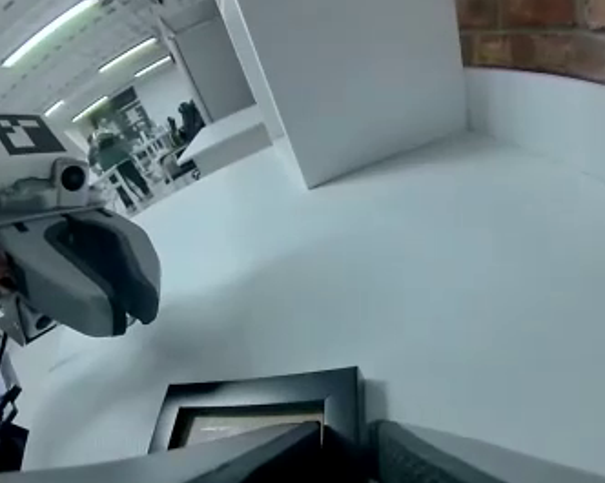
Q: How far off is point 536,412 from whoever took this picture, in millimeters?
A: 76
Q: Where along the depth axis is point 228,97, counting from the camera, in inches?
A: 90.0
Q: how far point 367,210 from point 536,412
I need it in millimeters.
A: 201
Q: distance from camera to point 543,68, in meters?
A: 0.242
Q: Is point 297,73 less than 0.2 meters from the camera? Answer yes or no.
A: No.
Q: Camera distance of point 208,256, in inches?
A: 11.6
